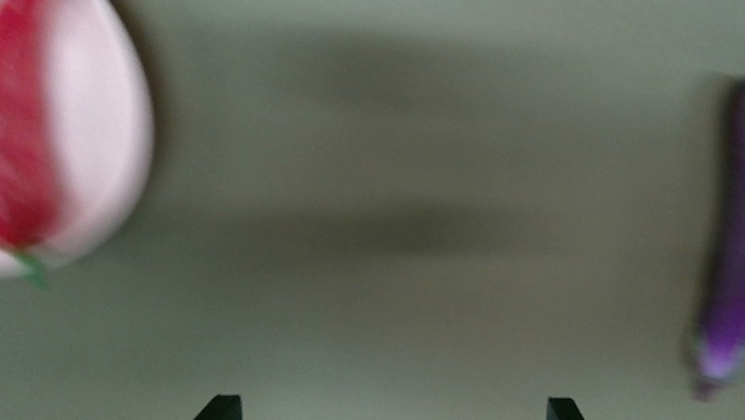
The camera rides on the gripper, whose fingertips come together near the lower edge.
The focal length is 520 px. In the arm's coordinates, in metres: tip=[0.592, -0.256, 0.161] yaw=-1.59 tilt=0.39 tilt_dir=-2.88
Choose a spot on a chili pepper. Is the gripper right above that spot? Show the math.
Chili pepper: at (24, 154)
Going straight down, the gripper lands at: (379, 194)
Gap right in the image ≈ -0.179 m
Gap up in the image ≈ 0.044 m
Image right, in the arm's axes = (cos(yaw), sin(yaw)) = (cos(-1.59), sin(-1.59)) = (-0.019, -1.000)
Image up, in the arm's axes = (-sin(yaw), cos(yaw)) = (1.000, -0.019)
Move = gap right · image right + gap up · image up = -0.179 · (-0.019, -1.000) + 0.044 · (1.000, -0.019) = (0.047, 0.178) m
Target = tip + move = (0.592, -0.256) + (0.047, 0.178) = (0.639, -0.078) m
Length of the move = √(0.047² + 0.178²) = 0.184 m
Lined up (within 0.02 m)? 0.184 ≥ 0.02, so no
